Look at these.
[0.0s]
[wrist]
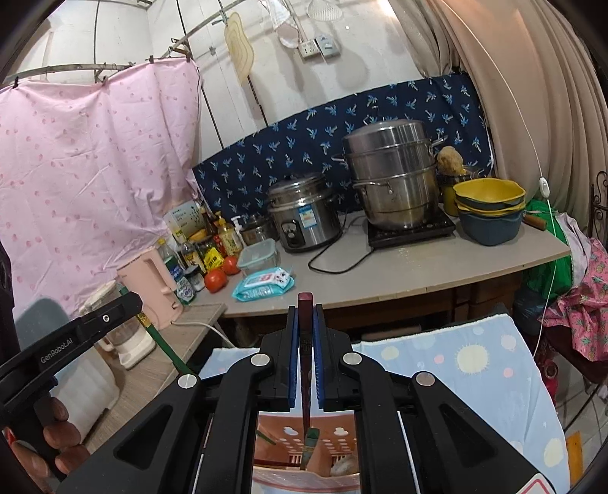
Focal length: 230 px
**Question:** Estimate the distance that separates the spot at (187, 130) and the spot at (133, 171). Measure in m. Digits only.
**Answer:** 0.380

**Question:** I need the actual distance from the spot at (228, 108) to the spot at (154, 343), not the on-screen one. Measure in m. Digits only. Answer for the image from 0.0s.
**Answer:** 1.149

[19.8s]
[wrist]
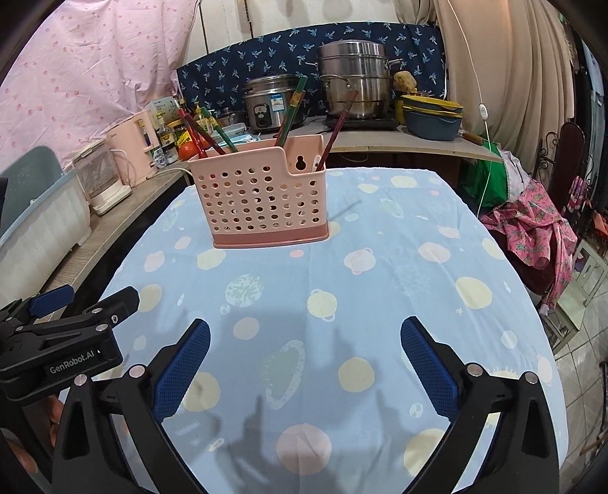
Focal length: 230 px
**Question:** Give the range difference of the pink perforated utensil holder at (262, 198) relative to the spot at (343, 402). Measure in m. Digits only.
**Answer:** 0.128

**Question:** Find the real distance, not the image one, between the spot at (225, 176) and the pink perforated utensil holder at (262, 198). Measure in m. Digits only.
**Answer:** 0.059

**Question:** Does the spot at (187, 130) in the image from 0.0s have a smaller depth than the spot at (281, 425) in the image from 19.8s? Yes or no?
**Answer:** no

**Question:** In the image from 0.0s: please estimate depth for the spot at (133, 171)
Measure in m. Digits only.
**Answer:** 0.796

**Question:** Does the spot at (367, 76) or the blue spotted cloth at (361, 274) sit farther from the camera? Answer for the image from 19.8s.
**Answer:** spot at (367, 76)

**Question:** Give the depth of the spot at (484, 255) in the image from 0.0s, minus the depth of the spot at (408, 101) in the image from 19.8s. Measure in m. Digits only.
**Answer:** -0.133

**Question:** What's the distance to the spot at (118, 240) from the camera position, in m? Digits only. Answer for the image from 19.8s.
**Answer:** 0.419

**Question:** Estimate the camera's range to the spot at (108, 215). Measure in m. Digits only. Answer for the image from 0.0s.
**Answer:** 0.644

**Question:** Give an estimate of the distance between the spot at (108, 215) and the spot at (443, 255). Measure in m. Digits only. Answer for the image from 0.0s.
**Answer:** 1.132

